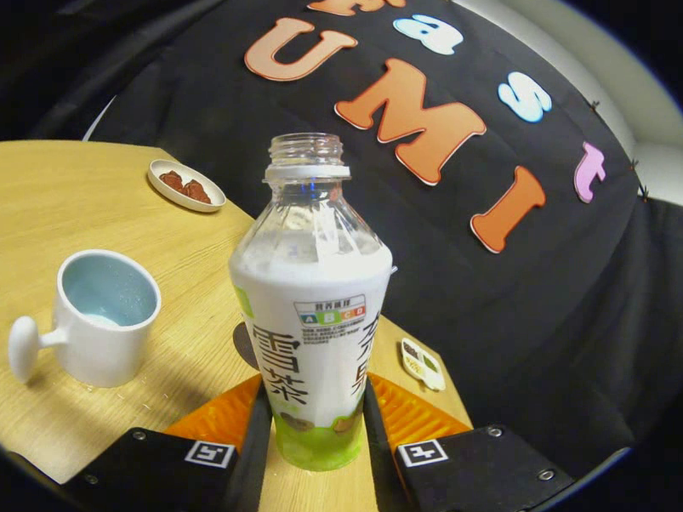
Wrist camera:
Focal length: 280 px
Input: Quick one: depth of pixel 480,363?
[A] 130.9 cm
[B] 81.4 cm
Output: B
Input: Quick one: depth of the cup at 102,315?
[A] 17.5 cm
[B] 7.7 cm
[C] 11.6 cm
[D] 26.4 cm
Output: A
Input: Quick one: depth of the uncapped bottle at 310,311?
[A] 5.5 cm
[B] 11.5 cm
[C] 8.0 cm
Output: C
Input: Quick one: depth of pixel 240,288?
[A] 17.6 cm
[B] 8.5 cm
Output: B
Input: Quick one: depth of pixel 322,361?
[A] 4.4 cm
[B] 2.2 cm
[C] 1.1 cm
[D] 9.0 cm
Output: D
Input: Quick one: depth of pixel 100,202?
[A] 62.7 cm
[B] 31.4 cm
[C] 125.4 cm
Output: B
